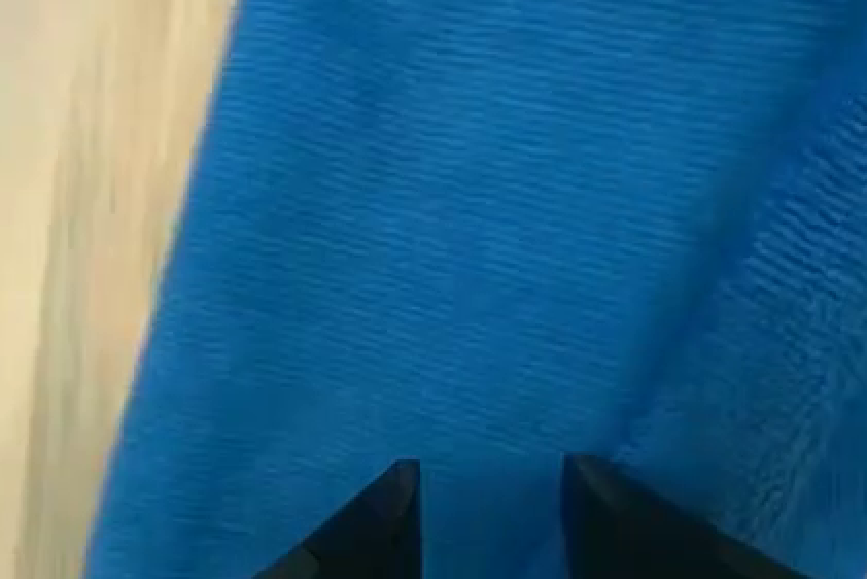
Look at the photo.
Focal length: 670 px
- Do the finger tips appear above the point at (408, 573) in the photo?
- yes
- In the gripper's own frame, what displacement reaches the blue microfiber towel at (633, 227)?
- right: 25 mm, up: 40 mm, forward: 18 mm
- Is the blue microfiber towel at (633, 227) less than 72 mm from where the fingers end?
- yes
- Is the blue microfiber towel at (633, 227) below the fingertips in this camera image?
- no
